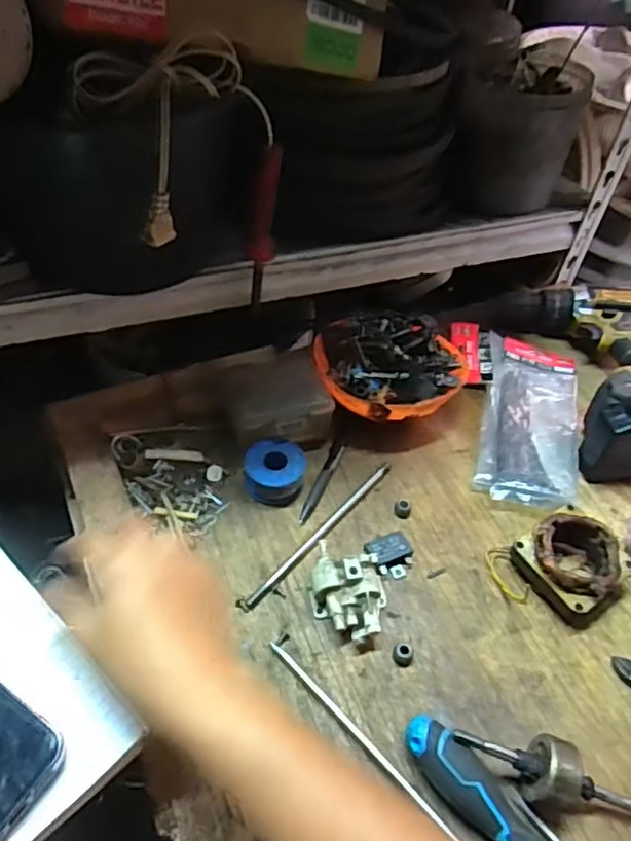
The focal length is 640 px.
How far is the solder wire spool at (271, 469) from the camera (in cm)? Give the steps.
Opposite edges: (274, 440), (274, 506)
Real size: about 6.1 cm
Size in the image = 506 - 440 = 66 px
Depth = focal length * real size / size in the image = 640 * 6.1 / 66 = 59.2 cm
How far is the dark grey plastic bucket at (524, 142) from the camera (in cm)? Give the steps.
Opposite edges: (524, 50), (524, 214)
Real size: about 18.9 cm
Size in the image = 214 - 50 = 164 px
Depth = focal length * real size / size in the image = 640 * 18.9 / 164 = 73.8 cm
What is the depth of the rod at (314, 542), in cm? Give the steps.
Opposite edges: (241, 610), (390, 469)
Real size: about 17.8 cm
Size in the image = sqrt((390 - 241)^2 + (610 - 469)^2) = 205 px
Depth = focal length * real size / size in the image = 640 * 17.8 / 205 = 55.6 cm
